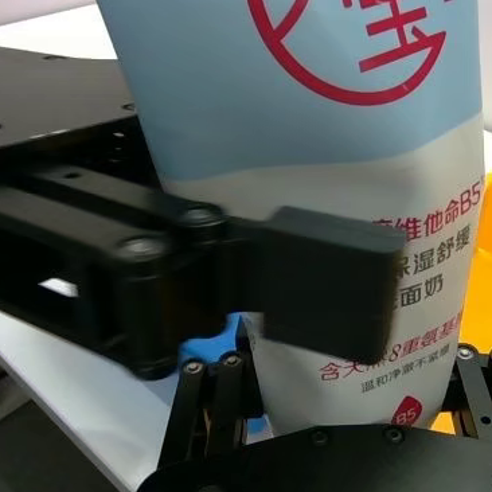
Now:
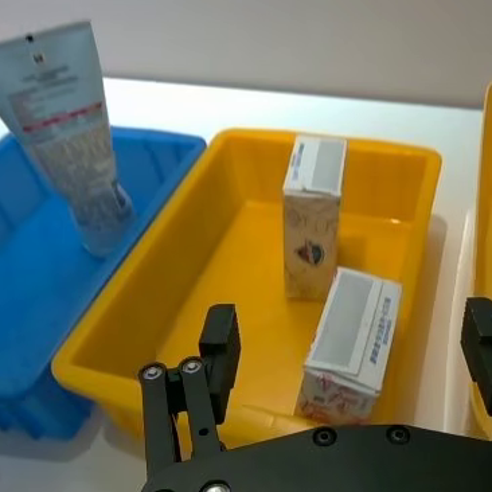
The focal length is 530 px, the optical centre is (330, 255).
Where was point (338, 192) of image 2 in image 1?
out of view
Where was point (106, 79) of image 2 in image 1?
hidden
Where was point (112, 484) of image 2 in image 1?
out of view
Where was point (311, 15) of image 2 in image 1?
out of view
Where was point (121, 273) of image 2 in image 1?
hidden
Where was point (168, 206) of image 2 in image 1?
hidden
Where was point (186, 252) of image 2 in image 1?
hidden
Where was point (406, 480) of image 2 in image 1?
on the gripper
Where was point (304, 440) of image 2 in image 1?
on the gripper
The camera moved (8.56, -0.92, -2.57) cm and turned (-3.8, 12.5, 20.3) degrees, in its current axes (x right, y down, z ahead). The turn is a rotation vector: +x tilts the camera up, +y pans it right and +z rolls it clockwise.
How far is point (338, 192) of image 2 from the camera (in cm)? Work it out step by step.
In image 1: out of view, so can't triangulate
Depth ≈ 30.4 cm
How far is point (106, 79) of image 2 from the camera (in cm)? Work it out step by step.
In image 1: hidden, so can't triangulate
Depth ≈ 64.9 cm
